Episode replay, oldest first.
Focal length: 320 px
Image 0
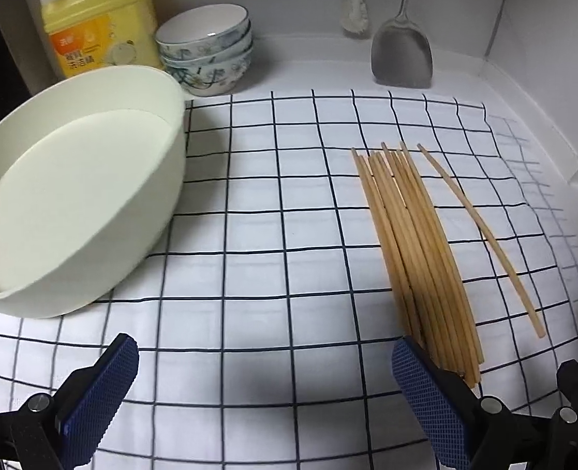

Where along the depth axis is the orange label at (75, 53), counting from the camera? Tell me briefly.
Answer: Looks like 28.0 centimeters.
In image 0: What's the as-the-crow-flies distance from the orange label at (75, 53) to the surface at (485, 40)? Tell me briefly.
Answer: I'd say 64.7 centimeters.
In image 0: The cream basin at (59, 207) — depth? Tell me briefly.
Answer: Its depth is about 24.3 centimeters.
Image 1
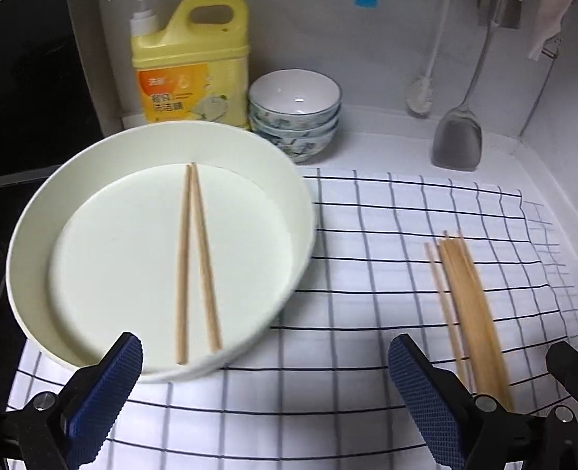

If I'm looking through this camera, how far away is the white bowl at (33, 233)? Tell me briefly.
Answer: The depth is 24.8 centimeters.
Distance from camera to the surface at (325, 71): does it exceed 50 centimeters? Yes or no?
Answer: No
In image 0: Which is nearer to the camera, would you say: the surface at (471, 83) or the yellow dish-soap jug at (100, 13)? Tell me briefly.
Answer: I'd say the yellow dish-soap jug at (100, 13).
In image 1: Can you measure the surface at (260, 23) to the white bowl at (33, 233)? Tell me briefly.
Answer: My estimate is 37.7 centimeters.
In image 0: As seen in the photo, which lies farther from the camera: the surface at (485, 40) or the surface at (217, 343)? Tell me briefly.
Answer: The more distant is the surface at (485, 40).
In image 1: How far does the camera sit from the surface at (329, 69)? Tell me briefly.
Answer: Looks like 42.2 centimeters.
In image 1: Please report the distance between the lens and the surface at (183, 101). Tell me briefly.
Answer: 34.7 centimeters from the camera.
